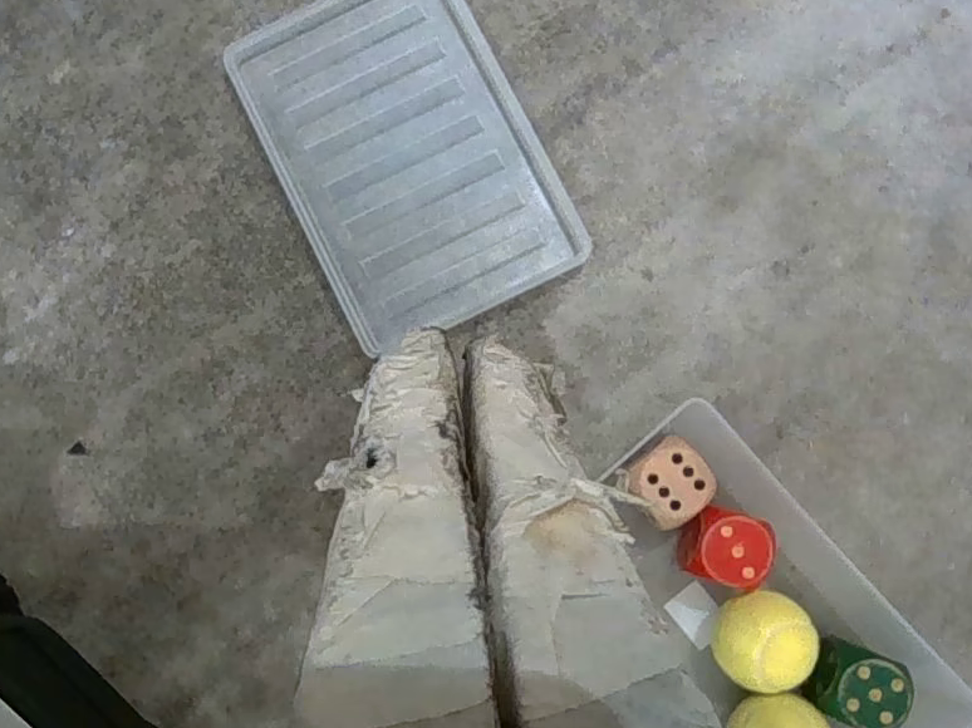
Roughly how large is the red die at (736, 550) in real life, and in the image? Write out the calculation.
True size ≈ 5.7 cm
Edge pixels: (682, 532), (772, 562)
Apparent size = √((772 − 682)² + (562 − 532)²) = 95 px
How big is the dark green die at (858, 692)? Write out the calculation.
True size ≈ 4.8 cm
Edge pixels: (845, 723), (875, 653)
Apparent size = √((875 − 845)² + (723 − 653)²) = 76 px
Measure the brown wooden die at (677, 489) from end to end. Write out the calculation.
True size ≈ 5.1 cm
Edge pixels: (648, 452), (697, 513)
Apparent size = √((697 − 648)² + (513 − 452)²) = 78 px
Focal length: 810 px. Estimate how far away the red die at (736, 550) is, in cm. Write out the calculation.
Distance from the camera = focal length × true size / apparent size = 810 × 5.7 / 95 = 48.6 cm
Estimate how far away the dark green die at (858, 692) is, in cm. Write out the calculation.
Distance from the camera = focal length × true size / apparent size = 810 × 4.8 / 76 = 51.2 cm
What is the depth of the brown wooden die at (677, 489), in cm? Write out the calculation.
Distance from the camera = focal length × true size / apparent size = 810 × 5.1 / 78 = 53.0 cm
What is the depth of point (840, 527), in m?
0.565
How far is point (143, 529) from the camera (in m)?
0.591
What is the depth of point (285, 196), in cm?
60.4
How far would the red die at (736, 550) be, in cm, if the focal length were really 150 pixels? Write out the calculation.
Distance from the camera = focal length × true size / apparent size = 150 × 5.7 / 95 = 9.0 cm
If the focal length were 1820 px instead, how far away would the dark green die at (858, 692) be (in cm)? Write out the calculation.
Distance from the camera = focal length × true size / apparent size = 1820 × 4.8 / 76 = 114.9 cm
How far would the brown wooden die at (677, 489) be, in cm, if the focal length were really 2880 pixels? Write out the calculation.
Distance from the camera = focal length × true size / apparent size = 2880 × 5.1 / 78 = 188.3 cm
